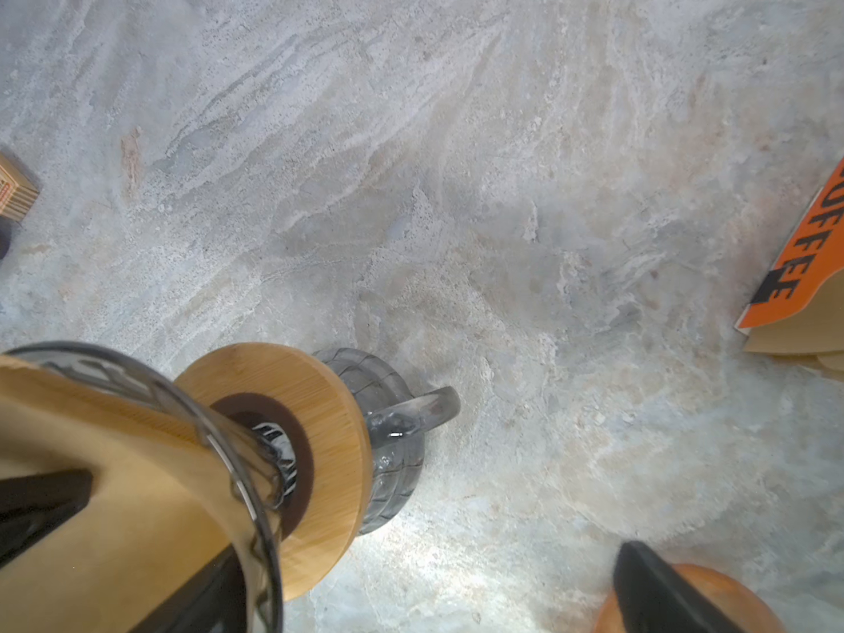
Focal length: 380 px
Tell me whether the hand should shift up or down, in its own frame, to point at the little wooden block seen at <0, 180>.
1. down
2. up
2
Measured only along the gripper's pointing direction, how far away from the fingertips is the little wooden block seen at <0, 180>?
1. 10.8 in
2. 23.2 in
1
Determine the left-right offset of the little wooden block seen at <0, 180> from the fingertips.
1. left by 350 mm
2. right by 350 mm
1
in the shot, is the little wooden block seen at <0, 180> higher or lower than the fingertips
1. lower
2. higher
2
